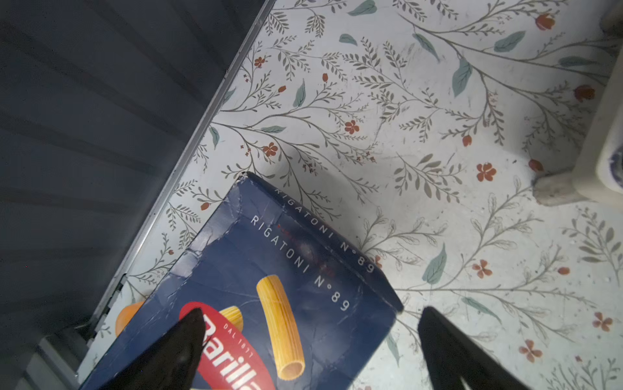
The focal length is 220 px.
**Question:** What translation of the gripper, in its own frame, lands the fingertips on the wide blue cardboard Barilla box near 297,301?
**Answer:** 0.9 centimeters to the left, then 3.6 centimeters down, then 3.7 centimeters forward.

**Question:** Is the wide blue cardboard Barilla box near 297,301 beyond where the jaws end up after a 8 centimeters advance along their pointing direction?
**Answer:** No.

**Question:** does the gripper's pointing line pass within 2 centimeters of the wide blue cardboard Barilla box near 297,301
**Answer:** No.

